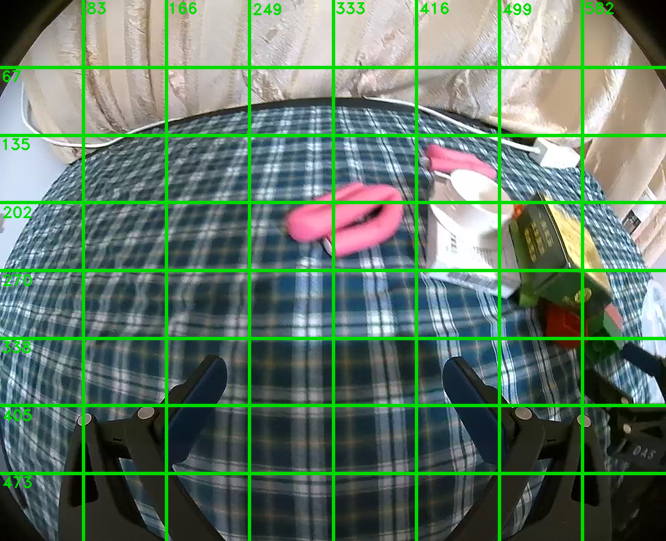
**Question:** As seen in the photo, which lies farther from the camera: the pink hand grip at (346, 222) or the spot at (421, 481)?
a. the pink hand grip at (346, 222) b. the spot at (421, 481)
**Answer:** a. the pink hand grip at (346, 222)

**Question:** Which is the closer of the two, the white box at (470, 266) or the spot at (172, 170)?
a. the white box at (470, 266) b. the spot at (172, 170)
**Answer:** a. the white box at (470, 266)

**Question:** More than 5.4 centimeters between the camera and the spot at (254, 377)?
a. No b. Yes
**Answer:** b. Yes

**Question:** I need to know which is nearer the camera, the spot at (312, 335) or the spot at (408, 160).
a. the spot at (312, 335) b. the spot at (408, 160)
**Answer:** a. the spot at (312, 335)

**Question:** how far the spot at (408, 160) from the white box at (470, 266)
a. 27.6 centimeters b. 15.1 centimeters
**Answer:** b. 15.1 centimeters

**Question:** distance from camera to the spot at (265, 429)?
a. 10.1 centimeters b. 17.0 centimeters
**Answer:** a. 10.1 centimeters

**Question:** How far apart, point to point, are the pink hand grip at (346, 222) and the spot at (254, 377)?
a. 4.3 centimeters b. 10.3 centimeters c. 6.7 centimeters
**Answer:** b. 10.3 centimeters

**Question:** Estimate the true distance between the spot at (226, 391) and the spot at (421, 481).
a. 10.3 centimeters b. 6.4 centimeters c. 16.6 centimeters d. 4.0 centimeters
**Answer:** a. 10.3 centimeters

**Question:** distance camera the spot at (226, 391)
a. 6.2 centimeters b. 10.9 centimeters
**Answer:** b. 10.9 centimeters

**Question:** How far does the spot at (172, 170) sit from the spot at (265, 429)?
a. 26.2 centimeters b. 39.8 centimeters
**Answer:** a. 26.2 centimeters

